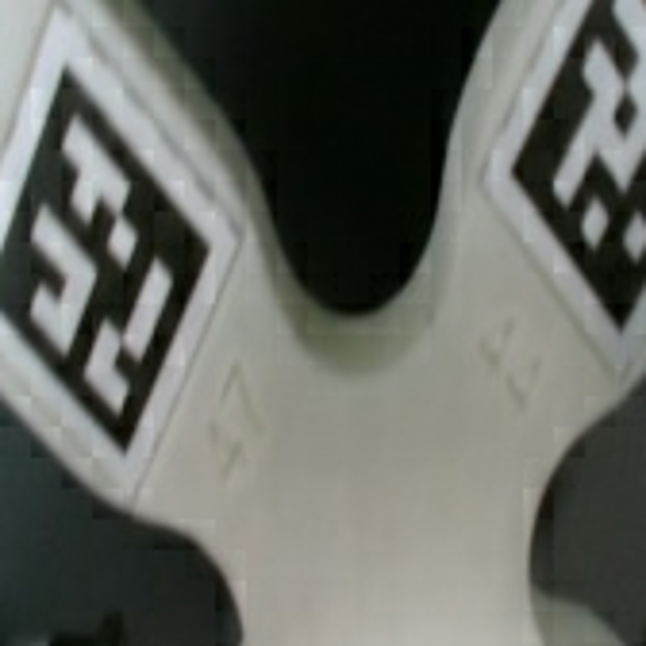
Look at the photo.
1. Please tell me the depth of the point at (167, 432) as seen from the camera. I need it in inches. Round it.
3 in.
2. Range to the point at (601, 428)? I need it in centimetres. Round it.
12 cm.
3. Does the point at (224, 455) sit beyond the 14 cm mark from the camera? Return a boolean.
False
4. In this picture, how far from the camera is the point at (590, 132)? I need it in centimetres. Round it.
7 cm.
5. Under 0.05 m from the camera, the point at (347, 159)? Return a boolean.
False
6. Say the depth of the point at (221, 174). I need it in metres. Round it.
0.07 m.
